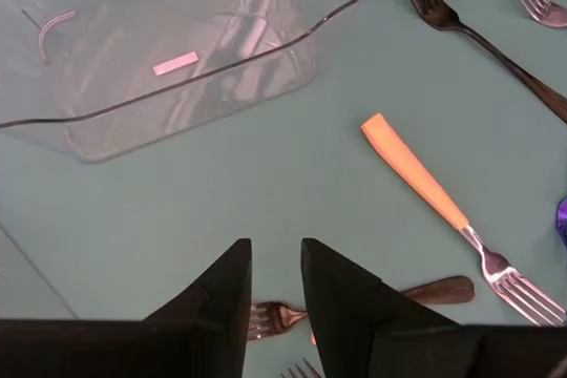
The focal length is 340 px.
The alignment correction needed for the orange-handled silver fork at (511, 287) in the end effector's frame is 191 mm right and 97 mm down.
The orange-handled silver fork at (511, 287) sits 244 mm from the gripper's fingertips.
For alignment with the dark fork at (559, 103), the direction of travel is right.
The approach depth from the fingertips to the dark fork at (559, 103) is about 195 mm.
